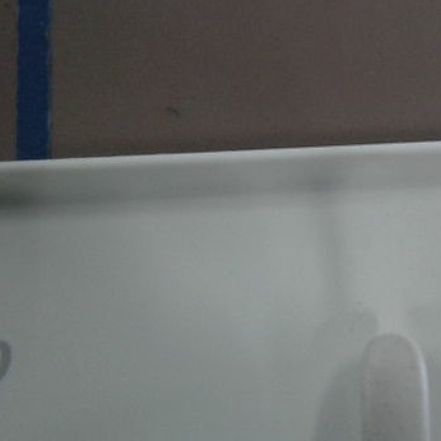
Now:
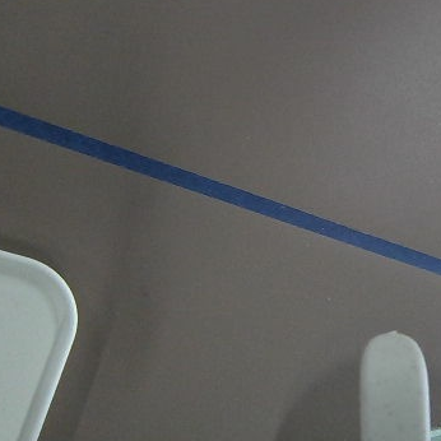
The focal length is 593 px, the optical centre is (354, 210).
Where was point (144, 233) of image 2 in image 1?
out of view
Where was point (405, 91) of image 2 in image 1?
out of view
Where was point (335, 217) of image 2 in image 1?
out of view
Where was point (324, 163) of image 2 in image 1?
out of view
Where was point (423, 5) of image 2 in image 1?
out of view
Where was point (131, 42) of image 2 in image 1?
out of view
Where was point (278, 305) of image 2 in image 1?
out of view
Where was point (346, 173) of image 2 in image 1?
out of view
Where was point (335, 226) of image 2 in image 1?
out of view
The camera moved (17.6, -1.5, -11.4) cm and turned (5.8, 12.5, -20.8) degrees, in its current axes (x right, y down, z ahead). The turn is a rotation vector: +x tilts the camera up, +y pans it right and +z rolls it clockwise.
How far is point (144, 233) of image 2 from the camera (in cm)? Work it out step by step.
In image 1: out of view, so can't triangulate
Depth ≈ 32.7 cm
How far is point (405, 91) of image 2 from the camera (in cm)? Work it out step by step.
In image 1: out of view, so can't triangulate
Depth ≈ 39.2 cm
